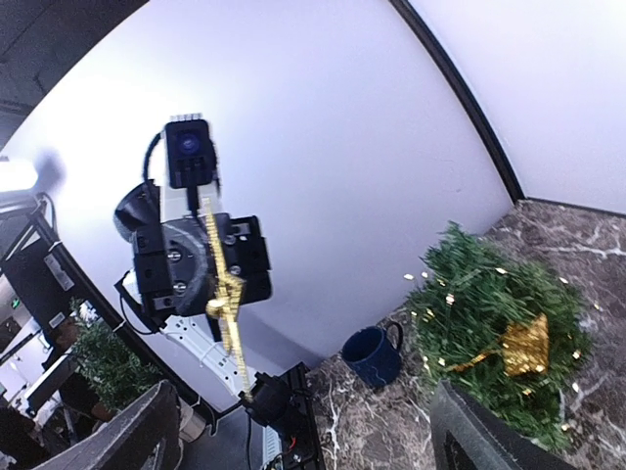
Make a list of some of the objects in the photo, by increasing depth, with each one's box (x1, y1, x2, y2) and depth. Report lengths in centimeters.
1. dark blue mug: [341, 322, 403, 388], 61.0 cm
2. green potted plant: [72, 315, 205, 442], 66.8 cm

